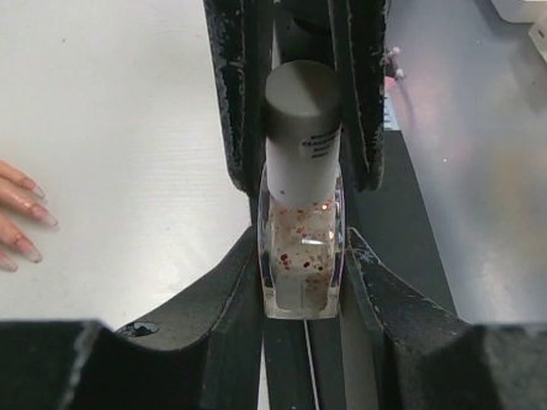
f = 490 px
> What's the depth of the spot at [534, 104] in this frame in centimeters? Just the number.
56.0
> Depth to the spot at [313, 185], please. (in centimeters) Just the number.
10.8
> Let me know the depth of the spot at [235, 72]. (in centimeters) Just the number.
8.5
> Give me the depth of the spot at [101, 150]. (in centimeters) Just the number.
45.9
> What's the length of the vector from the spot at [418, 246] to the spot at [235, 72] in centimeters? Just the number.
38.6
